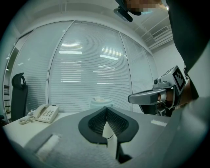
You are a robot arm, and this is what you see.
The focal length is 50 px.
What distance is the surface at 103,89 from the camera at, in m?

0.580

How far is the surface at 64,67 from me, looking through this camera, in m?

0.435

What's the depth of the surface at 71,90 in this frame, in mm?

448

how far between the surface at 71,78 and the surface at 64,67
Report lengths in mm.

153

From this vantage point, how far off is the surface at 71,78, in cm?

45.9

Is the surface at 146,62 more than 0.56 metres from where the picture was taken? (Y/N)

Y

